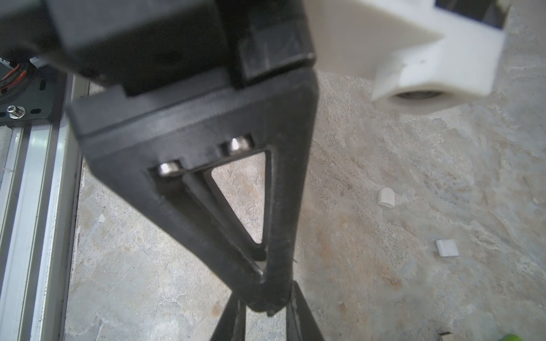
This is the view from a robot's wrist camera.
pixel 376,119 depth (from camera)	26.3 cm
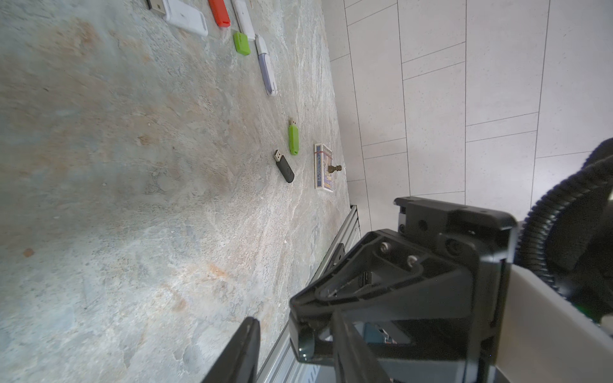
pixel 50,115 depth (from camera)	11.3 cm
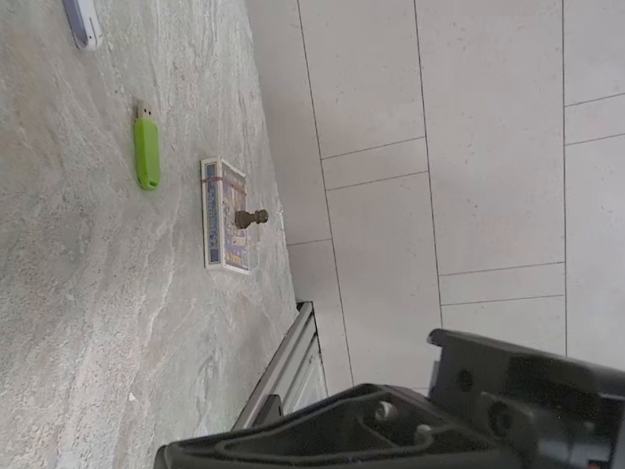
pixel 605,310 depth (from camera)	69.9 cm
